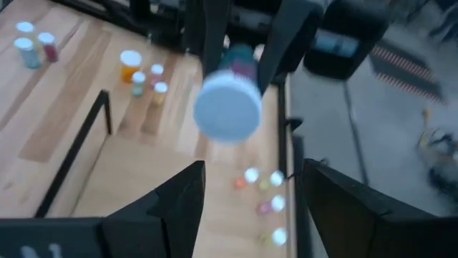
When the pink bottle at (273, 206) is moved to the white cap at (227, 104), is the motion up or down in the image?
Up.
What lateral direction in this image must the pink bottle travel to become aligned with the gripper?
Left.
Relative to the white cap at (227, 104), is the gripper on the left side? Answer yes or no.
No.
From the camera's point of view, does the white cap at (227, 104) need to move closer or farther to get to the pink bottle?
Farther.
